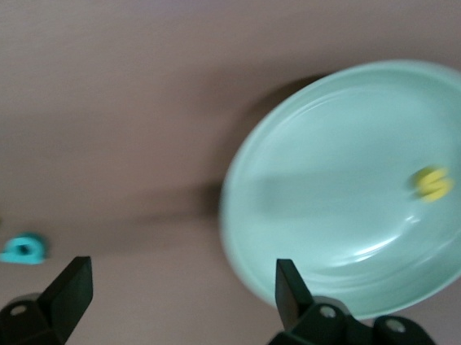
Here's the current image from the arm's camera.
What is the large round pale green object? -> It is a shallow plate or dish.
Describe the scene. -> A pale green plate with a small yellow object on it sits on a plain pinkish-beige surface. A small teal object lies on the surface to the left. Two black gripper fingers reach in from the bottom edge, and the picture is a bit blurry.
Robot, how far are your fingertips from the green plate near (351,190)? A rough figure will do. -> The green plate near (351,190) sits 6 in from the gripper's fingertips.
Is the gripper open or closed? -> It is open.
